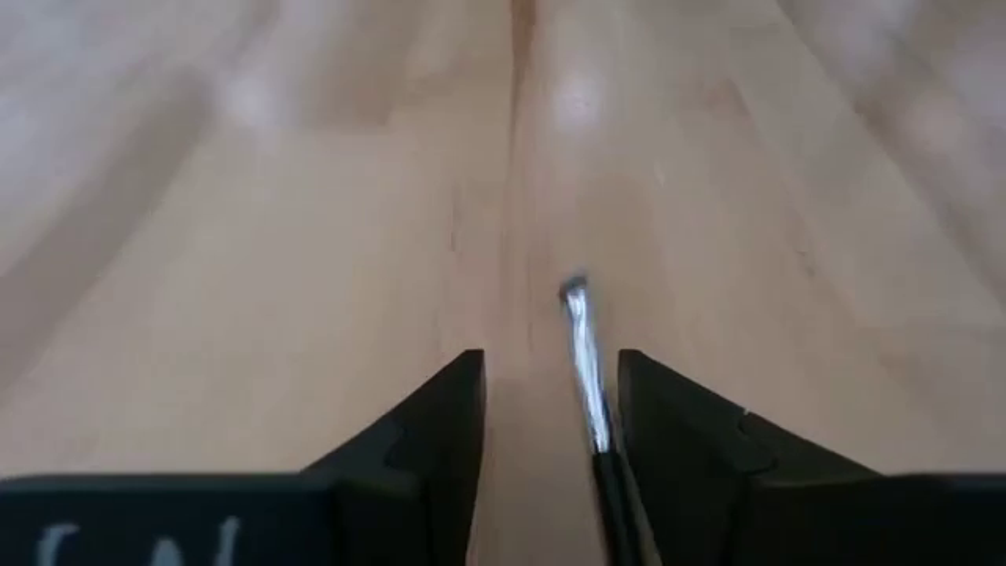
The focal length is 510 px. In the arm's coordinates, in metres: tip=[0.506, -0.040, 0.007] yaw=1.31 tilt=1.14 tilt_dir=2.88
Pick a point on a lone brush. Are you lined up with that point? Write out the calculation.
Lone brush: pixel (585, 360)
Spot straight below the gripper: (551, 400)
Offset right in the picture ≈ 0.009 m
Offset up in the picture ≈ 0.010 m
Picture right, in the arm's axes = (cos(yaw), sin(yaw)) = (cos(1.31), sin(1.31)) = (0.258, 0.966)
Picture up, in the arm's axes = (-sin(yaw), cos(yaw)) = (-0.966, 0.258)
Move = offset right × picture right + offset up × picture up = 0.009 × (0.258, 0.966) + 0.010 × (-0.966, 0.258) = (-0.007, 0.011) m
Target = tip + move = (0.506, -0.040) + (-0.007, 0.011) = (0.499, -0.029) m
Distance to move = √((-0.007)² + 0.011²) = 0.013 m
Lined up (within 0.02 m)? 0.013 < 0.02, so yes
